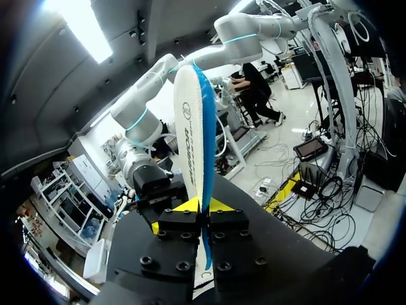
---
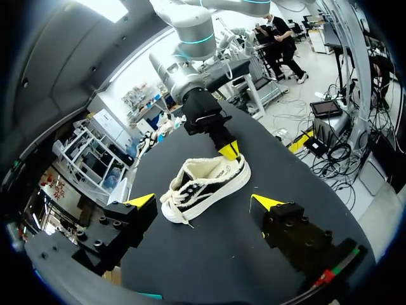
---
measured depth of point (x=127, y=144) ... 12.3 ft.
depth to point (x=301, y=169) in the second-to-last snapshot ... 2.8 ft.
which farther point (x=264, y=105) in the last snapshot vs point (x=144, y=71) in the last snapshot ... Point (x=144, y=71) in the last snapshot.
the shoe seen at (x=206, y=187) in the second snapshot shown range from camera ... 0.9 ft.
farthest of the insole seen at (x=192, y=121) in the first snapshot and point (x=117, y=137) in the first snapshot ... Point (x=117, y=137) in the first snapshot.
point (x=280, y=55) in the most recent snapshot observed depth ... 5.4 ft.
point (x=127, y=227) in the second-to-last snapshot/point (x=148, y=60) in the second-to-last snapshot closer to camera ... Point (x=127, y=227) in the second-to-last snapshot.
